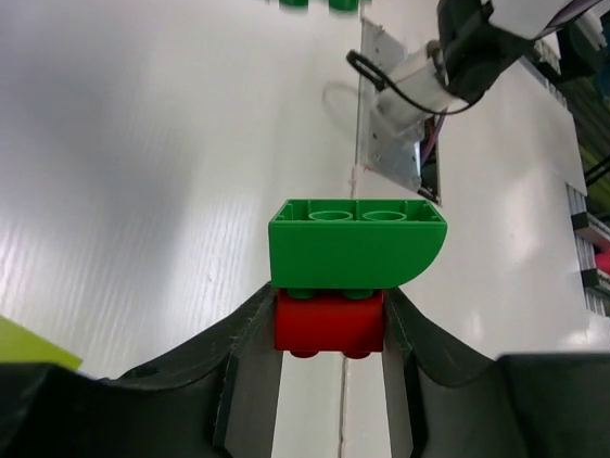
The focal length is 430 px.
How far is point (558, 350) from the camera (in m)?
0.595
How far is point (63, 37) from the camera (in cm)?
27.2
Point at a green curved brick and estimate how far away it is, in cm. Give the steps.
Position in the image: (329, 244)
Opposite edges: (269, 244), (442, 244)
Size in the image = 442 − 269 = 173 px
Physical size ≈ 4.6 cm
Distance from the camera = focal length × physical size / size in the image = 430 × 4.6 / 173 = 11.4 cm
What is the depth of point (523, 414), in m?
0.034
